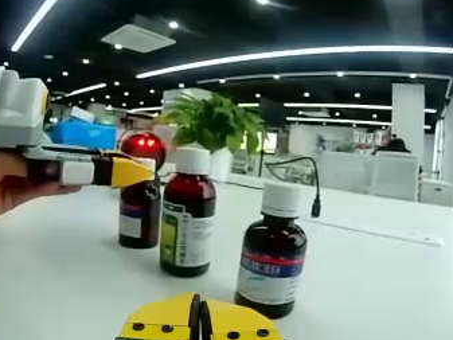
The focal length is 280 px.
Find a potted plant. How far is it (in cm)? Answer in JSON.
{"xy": [214, 124], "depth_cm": 95.8}
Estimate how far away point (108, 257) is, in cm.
27.2
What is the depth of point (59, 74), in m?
5.491
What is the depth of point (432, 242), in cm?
35.1
